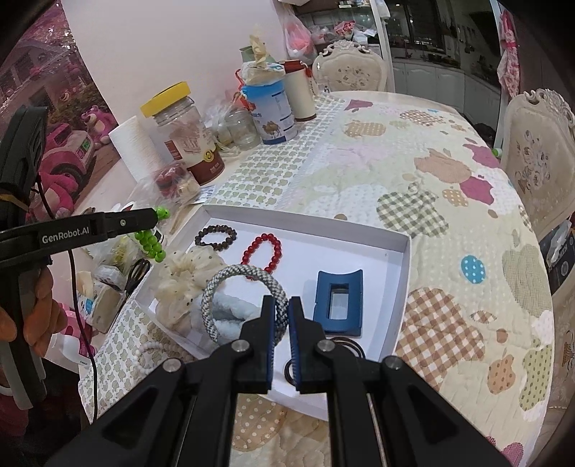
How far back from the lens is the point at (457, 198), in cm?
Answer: 26.3 centimetres
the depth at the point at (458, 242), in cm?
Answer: 22.3 centimetres
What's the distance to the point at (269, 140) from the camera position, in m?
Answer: 0.523 metres
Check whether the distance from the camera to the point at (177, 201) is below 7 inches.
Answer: No
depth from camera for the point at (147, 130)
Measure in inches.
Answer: 16.3 inches
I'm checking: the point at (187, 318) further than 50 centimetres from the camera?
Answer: No
